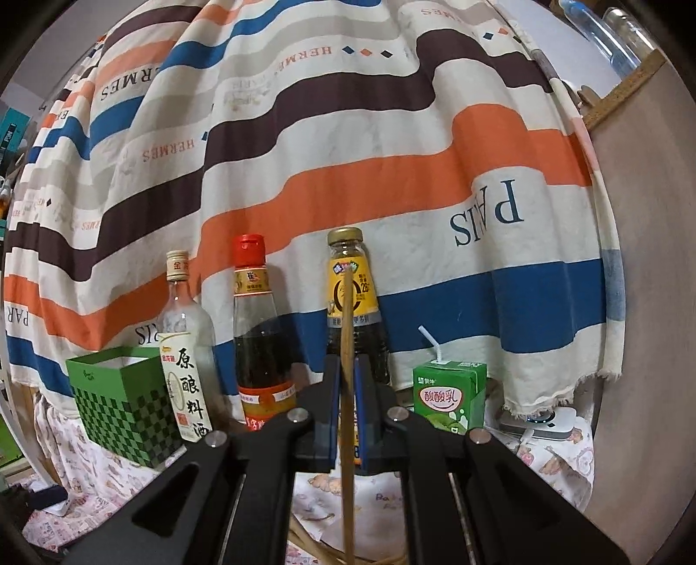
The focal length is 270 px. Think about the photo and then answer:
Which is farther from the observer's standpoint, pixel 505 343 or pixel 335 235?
pixel 335 235

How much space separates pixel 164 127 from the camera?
0.270 metres

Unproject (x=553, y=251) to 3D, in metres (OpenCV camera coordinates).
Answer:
(0.152, -0.031, 0.151)

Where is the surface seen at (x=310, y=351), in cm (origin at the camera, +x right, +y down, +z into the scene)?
(-3.7, 6.0, 27.0)

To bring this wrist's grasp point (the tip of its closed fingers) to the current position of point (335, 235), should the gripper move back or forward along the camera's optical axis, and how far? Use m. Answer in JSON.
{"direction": "forward", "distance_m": 0.106}

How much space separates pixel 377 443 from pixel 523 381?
15.7 cm

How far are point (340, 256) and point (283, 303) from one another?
0.108m

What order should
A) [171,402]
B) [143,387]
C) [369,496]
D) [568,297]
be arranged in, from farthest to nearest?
[171,402]
[143,387]
[369,496]
[568,297]

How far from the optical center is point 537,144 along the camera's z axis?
0.177m

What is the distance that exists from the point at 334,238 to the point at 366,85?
19.6 cm

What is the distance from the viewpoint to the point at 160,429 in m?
0.236

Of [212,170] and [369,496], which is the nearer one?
[369,496]

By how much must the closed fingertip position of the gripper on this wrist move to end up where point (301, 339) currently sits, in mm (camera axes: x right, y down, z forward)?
(-52, 16, 168)

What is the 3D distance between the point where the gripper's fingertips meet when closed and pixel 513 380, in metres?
0.137

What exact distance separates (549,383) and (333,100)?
0.337m

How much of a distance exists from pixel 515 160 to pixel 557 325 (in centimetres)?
12.9

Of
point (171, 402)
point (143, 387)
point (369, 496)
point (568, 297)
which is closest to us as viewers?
point (568, 297)

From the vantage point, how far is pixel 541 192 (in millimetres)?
153

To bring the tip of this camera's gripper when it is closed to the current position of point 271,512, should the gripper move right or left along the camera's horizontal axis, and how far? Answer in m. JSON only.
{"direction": "left", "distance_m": 0.017}

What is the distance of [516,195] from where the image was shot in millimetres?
157

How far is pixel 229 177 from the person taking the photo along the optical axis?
276mm

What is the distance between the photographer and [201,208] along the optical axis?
28.1 centimetres

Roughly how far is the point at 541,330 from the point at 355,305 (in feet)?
0.499

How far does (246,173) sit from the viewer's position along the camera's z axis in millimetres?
287

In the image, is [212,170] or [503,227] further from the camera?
[212,170]

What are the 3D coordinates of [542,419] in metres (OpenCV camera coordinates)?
(0.223, 0.143, 0.216)

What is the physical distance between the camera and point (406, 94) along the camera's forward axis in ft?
0.819
